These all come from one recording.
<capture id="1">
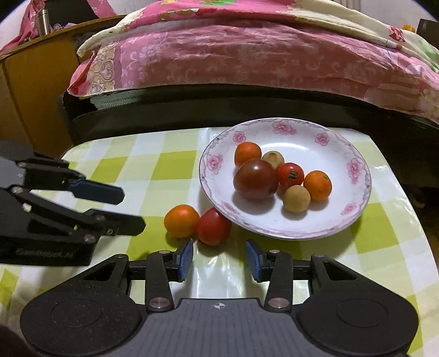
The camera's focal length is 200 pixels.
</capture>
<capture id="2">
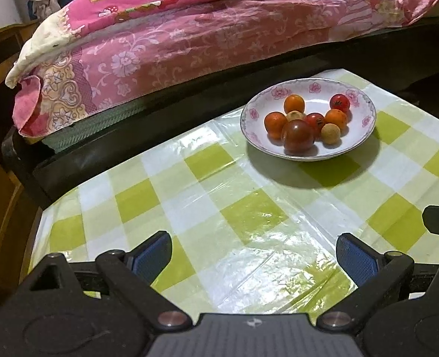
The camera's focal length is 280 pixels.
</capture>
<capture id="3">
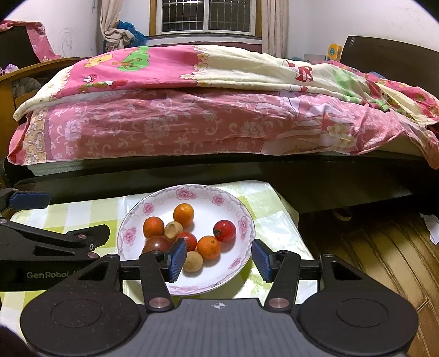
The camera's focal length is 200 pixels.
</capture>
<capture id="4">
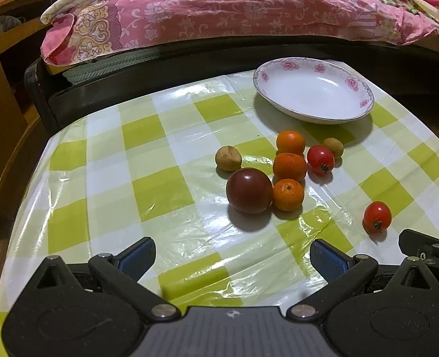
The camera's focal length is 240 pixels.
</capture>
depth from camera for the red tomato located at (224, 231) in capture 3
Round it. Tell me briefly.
Somewhere near 25 cm.
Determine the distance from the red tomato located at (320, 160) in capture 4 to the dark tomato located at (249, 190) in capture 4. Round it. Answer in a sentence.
The distance is about 9 cm.
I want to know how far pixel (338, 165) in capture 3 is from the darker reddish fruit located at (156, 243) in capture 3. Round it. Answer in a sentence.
I'd say 40 cm.
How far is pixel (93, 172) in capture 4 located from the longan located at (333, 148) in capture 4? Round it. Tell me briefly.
About 29 cm, straight-line.
